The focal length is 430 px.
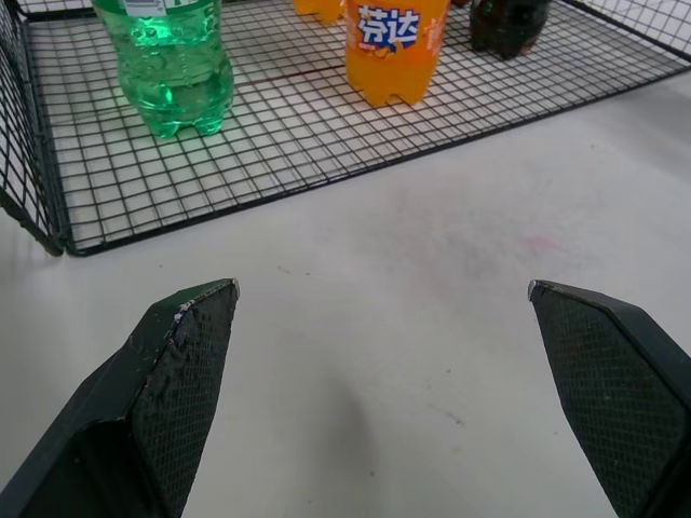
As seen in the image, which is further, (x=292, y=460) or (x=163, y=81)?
(x=163, y=81)

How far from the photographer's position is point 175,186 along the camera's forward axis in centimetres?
22.1

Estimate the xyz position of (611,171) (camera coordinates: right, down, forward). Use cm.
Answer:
(15.8, -5.4, 25.2)

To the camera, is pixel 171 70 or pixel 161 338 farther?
pixel 171 70

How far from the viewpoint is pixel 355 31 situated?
0.253m

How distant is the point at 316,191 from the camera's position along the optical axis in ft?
0.728

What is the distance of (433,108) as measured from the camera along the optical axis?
0.287 m

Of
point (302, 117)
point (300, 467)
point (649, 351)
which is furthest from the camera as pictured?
point (302, 117)

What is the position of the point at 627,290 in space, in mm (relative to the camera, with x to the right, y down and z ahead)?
(129, 13, 193)

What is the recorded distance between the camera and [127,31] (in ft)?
0.667

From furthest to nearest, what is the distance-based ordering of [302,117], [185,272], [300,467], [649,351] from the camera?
[302,117] > [185,272] > [300,467] > [649,351]

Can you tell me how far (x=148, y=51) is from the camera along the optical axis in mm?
210

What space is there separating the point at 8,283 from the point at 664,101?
41.4cm

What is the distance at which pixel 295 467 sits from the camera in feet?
0.441

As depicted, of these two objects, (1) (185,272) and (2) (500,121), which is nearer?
(1) (185,272)

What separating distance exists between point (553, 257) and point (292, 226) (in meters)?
0.126

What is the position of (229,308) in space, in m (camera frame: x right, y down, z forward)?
(-0.027, 0.011, 0.098)

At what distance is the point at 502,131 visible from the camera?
271 millimetres

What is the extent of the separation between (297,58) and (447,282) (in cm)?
22.3

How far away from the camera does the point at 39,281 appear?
0.174 meters

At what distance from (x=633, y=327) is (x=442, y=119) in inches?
9.21

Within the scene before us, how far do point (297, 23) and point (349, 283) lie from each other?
27.4cm

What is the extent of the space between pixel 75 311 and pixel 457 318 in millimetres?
153
